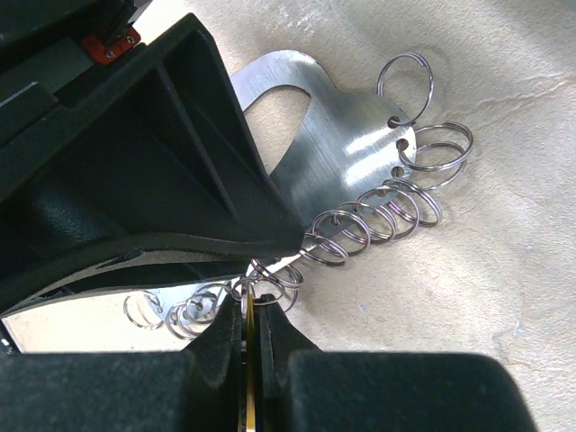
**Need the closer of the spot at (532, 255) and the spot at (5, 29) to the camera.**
the spot at (5, 29)

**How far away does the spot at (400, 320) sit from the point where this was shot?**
15.4 centimeters

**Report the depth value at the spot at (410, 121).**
14.4 centimeters

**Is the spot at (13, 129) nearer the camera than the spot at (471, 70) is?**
yes

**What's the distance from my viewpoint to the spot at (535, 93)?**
12.9 centimeters

